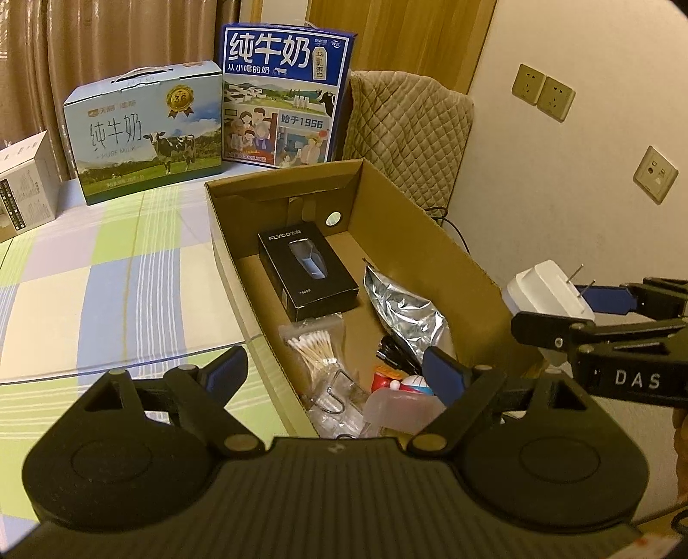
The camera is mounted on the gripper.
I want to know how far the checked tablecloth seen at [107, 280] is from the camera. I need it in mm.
The depth is 357 mm.

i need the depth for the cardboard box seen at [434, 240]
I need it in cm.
Roughly 33.9 cm from the viewpoint.

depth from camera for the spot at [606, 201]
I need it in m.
The camera is 0.497 m from the spot at [606, 201].

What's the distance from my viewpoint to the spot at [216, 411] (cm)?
About 7.1 cm.

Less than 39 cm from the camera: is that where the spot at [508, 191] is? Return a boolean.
False

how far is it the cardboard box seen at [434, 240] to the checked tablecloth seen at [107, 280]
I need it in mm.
approx 421 mm

